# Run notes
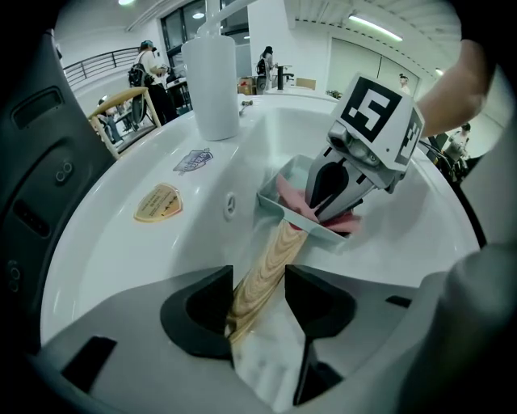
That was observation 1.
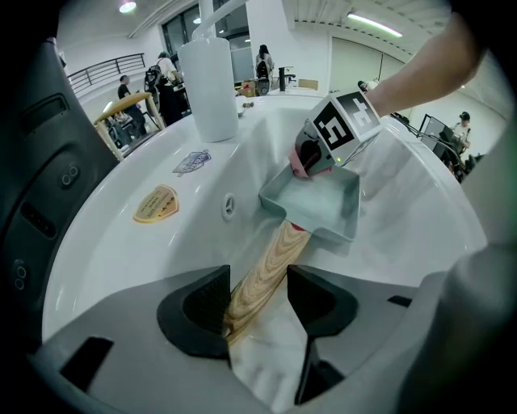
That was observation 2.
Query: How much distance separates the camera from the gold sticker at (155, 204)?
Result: 0.077 m.
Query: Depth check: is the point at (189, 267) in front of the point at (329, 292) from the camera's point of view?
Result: No.
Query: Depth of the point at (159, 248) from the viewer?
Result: 0.059 m.
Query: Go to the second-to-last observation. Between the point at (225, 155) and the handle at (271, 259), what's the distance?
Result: 0.109 m.
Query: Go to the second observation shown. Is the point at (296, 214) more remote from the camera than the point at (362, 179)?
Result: No.
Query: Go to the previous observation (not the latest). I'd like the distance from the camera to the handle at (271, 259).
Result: 0.108 m.
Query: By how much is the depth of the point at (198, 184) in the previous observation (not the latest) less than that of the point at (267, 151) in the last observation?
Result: 0.136 m.
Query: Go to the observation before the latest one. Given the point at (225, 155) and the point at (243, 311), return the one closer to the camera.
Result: The point at (243, 311).
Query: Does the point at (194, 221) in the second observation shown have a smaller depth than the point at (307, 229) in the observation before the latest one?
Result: Yes.
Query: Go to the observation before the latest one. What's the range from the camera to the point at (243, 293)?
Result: 0.083 m.
